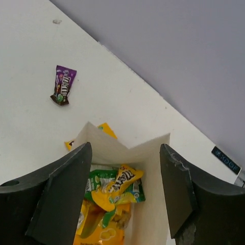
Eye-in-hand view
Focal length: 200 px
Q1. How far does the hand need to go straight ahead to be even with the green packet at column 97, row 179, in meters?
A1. The green packet at column 97, row 179 is 0.108 m ahead.

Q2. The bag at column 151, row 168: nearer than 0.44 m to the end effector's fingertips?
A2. Yep.

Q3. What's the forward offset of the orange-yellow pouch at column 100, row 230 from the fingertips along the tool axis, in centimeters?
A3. Something like 1.3 cm.

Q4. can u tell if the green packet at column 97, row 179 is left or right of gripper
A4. Left, as far as I can tell.

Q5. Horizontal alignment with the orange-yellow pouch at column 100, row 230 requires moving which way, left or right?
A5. The answer is left.

